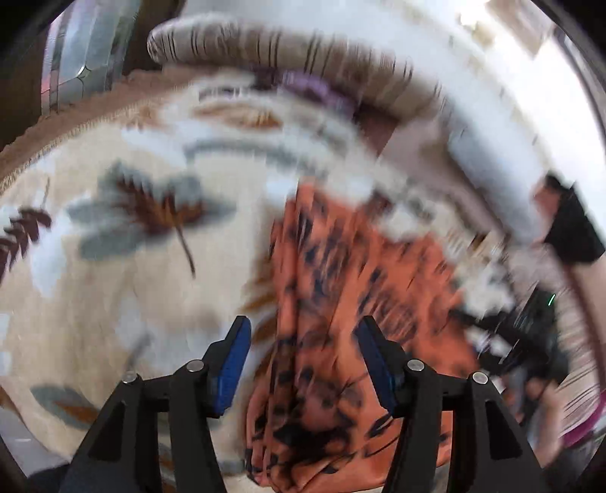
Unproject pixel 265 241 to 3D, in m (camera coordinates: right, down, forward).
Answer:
(-0.035, -0.018, 0.215)

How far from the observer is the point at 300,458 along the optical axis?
90mm

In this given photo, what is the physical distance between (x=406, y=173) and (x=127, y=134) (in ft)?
2.152

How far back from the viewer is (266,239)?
217 millimetres

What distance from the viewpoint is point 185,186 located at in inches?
7.93

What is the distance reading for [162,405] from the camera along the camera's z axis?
60 mm

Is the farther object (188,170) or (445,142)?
(445,142)

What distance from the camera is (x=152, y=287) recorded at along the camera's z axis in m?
0.137

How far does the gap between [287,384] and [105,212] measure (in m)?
0.194

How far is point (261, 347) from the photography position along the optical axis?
154mm

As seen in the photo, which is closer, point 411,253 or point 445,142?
point 411,253

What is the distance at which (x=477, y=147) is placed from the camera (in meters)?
0.447

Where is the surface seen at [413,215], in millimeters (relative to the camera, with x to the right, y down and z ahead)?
(234, -95, 446)

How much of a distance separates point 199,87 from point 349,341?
1.697ft

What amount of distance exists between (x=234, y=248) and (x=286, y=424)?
142 mm

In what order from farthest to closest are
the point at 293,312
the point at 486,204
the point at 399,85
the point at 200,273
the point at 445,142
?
the point at 486,204 → the point at 445,142 → the point at 399,85 → the point at 200,273 → the point at 293,312

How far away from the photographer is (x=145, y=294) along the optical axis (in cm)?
13.2
